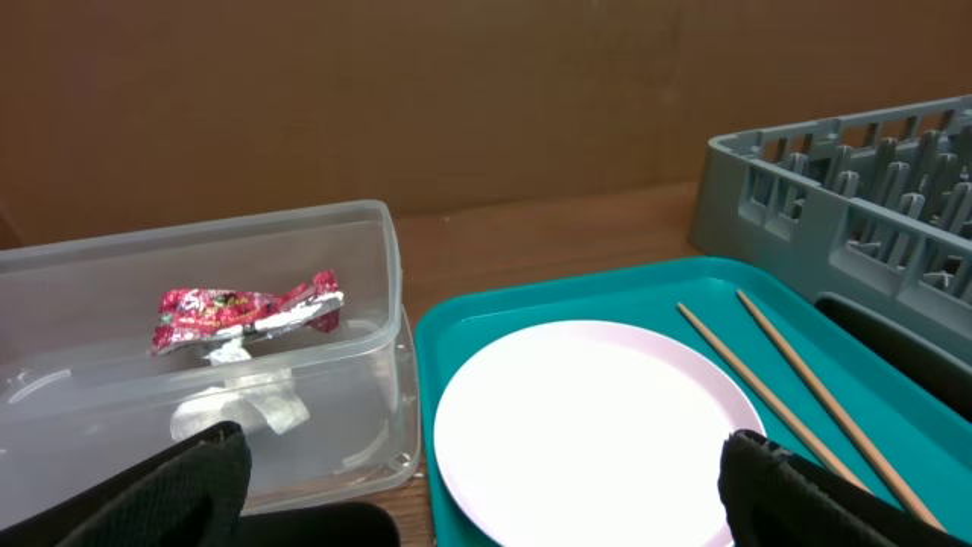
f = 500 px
To grasp the chopstick at pixel x=883, y=465, the jaws have to slide right.
To grasp the plate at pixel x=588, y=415, the jaws have to slide right.
Pointing the TCP at the chopstick at pixel x=883, y=465 means moving it in the image down.
Along the tool axis, the chopstick at pixel x=883, y=465 sits beyond the tool tip by 12.2cm.
